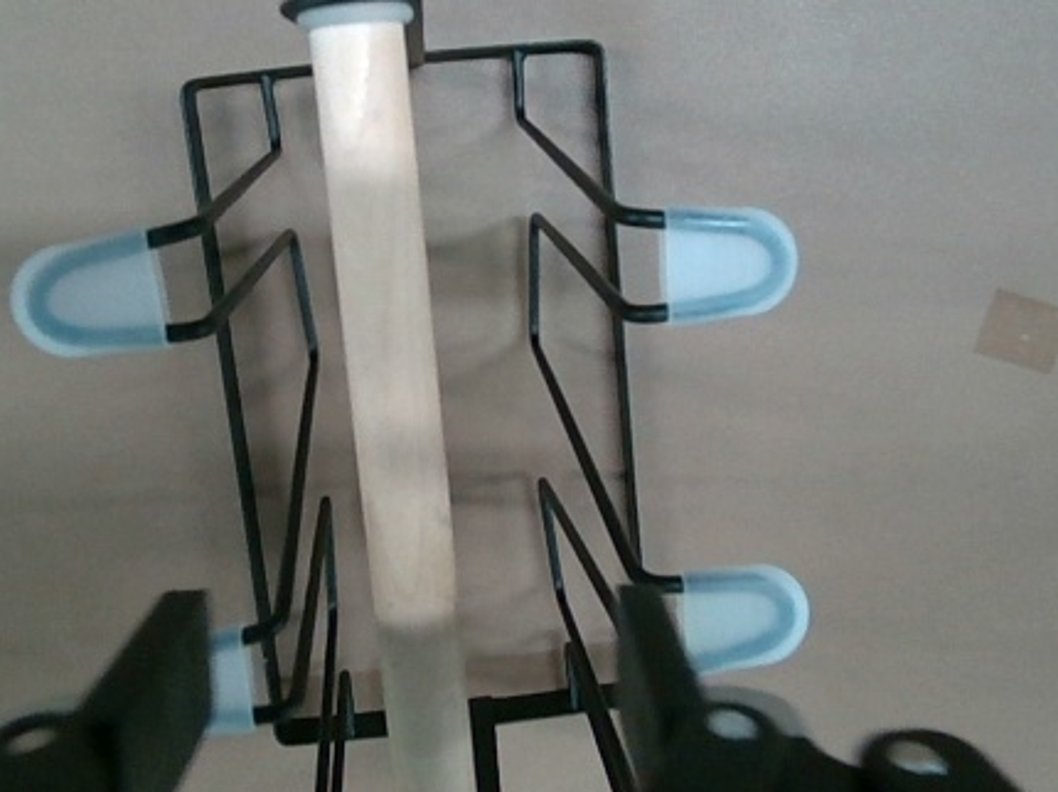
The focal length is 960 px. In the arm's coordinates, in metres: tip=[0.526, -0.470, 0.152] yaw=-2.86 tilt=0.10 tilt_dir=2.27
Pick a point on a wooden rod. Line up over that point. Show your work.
Wooden rod: at (377, 306)
Spot straight below the gripper: (415, 626)
Error right in the picture ≈ -0.004 m
Error up in the picture ≈ 0.058 m
Picture right, in the arm's axes = (cos(yaw), sin(yaw)) = (cos(-2.86), sin(-2.86)) = (-0.961, -0.278)
Picture up, in the arm's axes = (-sin(yaw), cos(yaw)) = (0.278, -0.961)
Move = error right * picture right + error up * picture up = -0.004 * (-0.961, -0.278) + 0.058 * (0.278, -0.961) = (0.020, -0.055) m
Target = tip + move = (0.526, -0.470) + (0.020, -0.055) = (0.546, -0.525) m
Length of the move = sqrt(0.020^2 + (-0.055)^2) = 0.059 m
Already lined up (within 0.02 m)? 0.059 >= 0.02, so no
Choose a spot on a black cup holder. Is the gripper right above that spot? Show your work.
Black cup holder: at (621, 380)
Spot straight below the gripper: (415, 626)
Error right in the picture ≈ 0.066 m
Error up in the picture ≈ -0.007 m (measured in the arm's xy plane; from this camera angle, the point appears above the landing spot)
Picture right, in the arm's axes = (cos(yaw), sin(yaw)) = (cos(-2.86), sin(-2.86)) = (-0.961, -0.278)
Picture up, in the arm's axes = (-sin(yaw), cos(yaw)) = (0.278, -0.961)
Move = error right * picture right + error up * picture up = 0.066 * (-0.961, -0.278) + (-0.007) * (0.278, -0.961) = (-0.065, -0.012) m
Target = tip + move = (0.526, -0.470) + (-0.065, -0.012) = (0.461, -0.482) m
Length of the move = sqrt((-0.065)^2 + (-0.012)^2) = 0.066 m
Lined up (within 0.02 m)? 0.066 >= 0.02, so no
